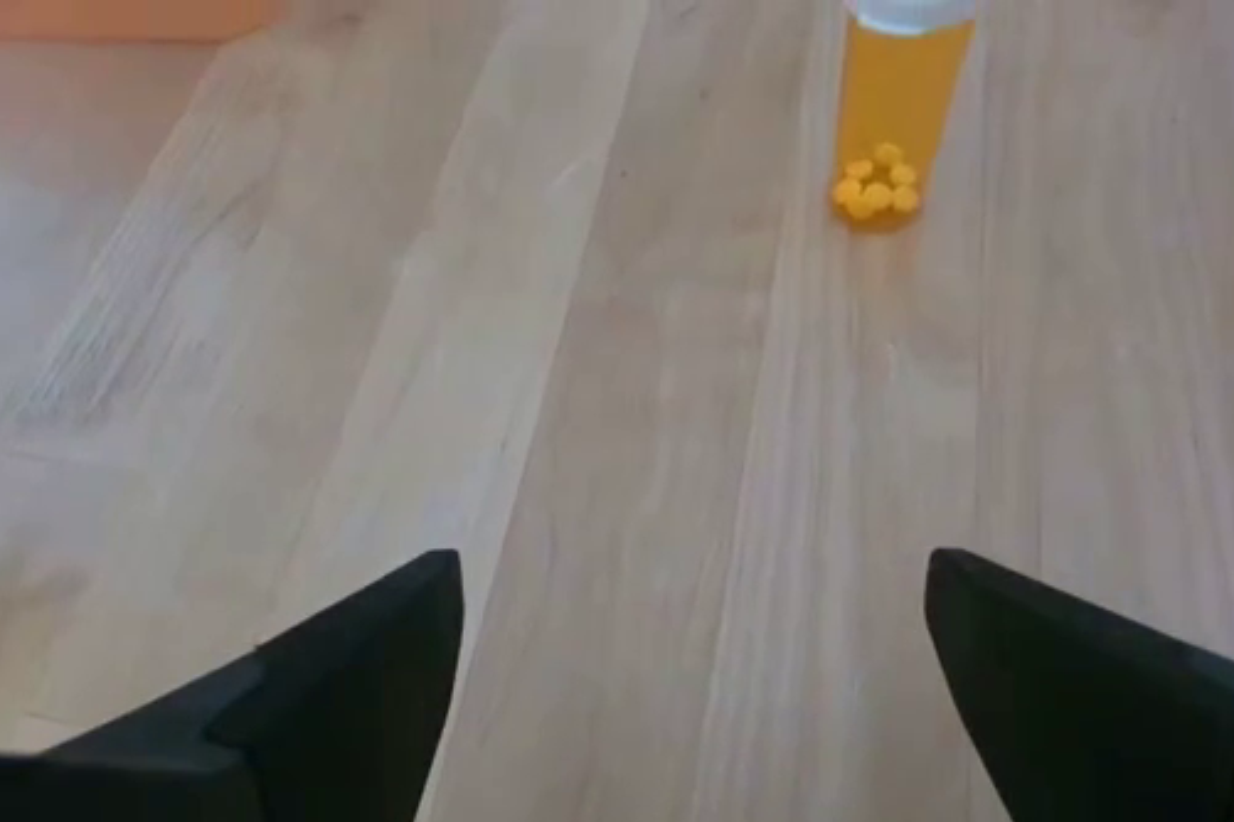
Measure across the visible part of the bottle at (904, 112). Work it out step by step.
Real size ≈ 2.1 cm
Edge pixels: (841, 106), (944, 116)
Size in the image = √((944 - 841)² + (116 - 106)²) = 103 px
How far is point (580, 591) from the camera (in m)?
0.16
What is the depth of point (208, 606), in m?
0.17
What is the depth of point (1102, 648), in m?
0.07
